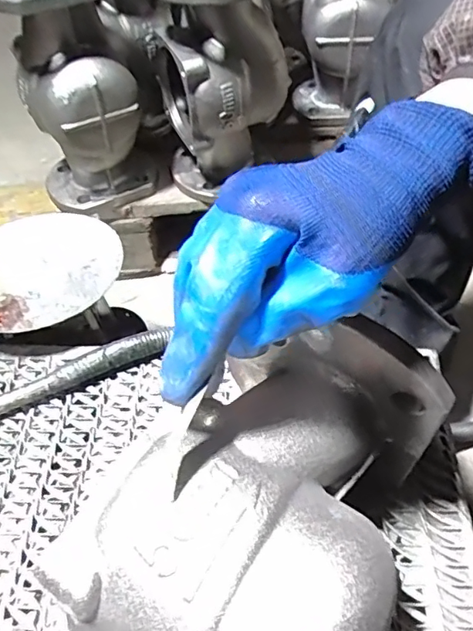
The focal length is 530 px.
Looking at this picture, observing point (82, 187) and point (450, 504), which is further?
point (82, 187)

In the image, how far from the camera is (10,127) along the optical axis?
3.597ft

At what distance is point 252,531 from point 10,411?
29.2 cm

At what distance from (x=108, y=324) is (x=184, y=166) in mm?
271

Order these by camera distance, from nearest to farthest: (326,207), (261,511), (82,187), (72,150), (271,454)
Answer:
(326,207), (261,511), (271,454), (72,150), (82,187)

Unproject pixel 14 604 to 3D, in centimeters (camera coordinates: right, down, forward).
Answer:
(-15.0, 19.5, 35.8)

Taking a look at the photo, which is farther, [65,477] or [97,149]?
[97,149]

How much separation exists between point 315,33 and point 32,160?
0.61 meters

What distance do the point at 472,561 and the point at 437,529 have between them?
0.03 m

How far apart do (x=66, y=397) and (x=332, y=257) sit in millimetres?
322

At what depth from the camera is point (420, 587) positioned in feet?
1.16

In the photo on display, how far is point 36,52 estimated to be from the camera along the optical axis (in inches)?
25.38

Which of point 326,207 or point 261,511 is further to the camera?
point 261,511

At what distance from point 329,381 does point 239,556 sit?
12.0cm

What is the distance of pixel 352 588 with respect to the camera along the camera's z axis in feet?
0.75

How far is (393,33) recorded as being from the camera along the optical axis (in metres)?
0.38

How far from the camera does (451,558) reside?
1.186ft

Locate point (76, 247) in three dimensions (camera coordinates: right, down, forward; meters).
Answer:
(-0.158, -0.067, 0.519)

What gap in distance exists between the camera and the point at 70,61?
1.874 feet

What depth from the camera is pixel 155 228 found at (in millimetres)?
771

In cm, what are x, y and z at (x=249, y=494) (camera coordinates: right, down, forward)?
(0.6, 8.3, 24.8)

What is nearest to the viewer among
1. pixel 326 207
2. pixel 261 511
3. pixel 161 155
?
pixel 326 207

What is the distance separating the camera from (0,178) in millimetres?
1011
